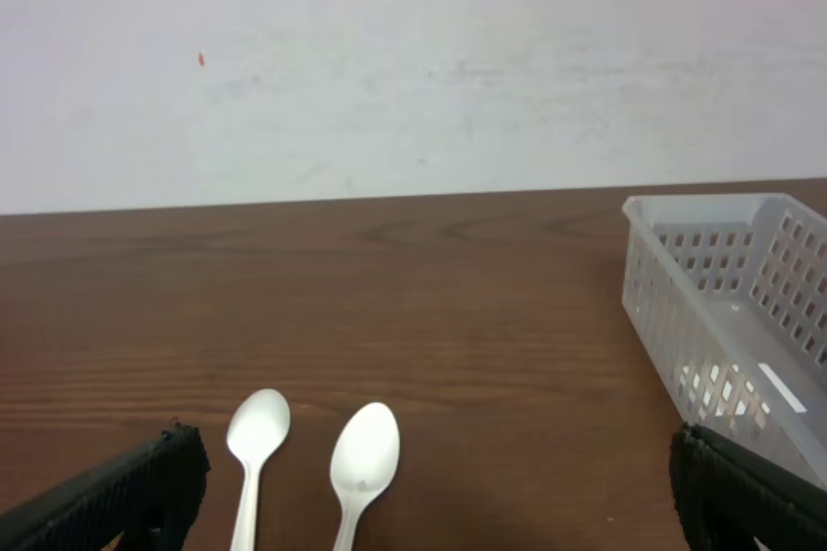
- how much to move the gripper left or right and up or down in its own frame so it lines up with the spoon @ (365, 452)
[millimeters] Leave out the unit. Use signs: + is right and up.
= -38, -142
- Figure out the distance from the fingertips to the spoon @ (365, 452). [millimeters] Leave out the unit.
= 203
